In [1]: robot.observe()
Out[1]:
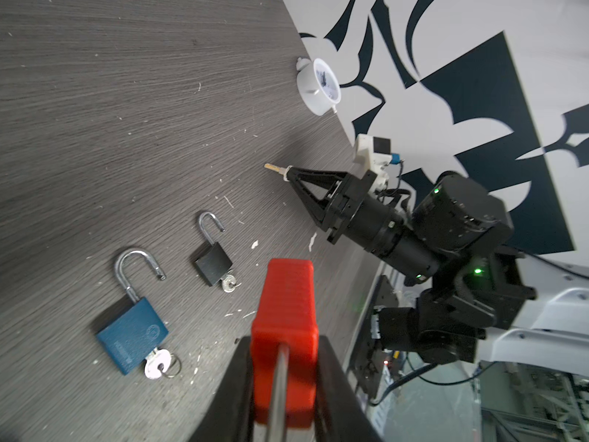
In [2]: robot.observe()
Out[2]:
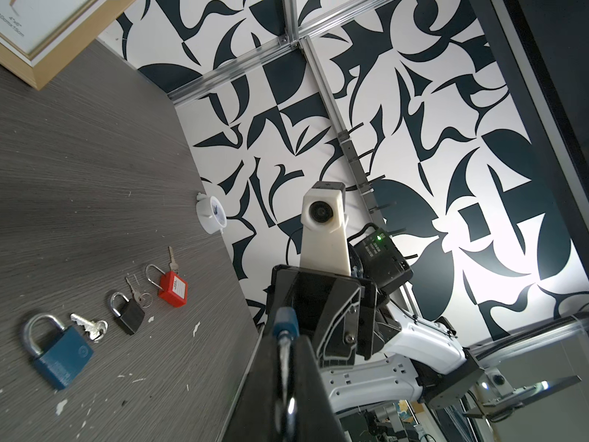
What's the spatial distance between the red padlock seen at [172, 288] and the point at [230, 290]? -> ~27.2 cm
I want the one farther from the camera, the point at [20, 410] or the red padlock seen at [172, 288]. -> the red padlock seen at [172, 288]
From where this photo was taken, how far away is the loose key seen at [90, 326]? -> ~25.7 cm
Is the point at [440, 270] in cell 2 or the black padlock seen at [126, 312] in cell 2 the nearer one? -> the black padlock seen at [126, 312] in cell 2
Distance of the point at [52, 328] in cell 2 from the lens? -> ~22.6 cm
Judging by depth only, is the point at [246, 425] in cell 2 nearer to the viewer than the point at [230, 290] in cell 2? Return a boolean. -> true
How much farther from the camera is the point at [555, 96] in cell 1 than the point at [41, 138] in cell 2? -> 16.2 cm
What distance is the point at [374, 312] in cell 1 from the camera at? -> ~43.9 cm
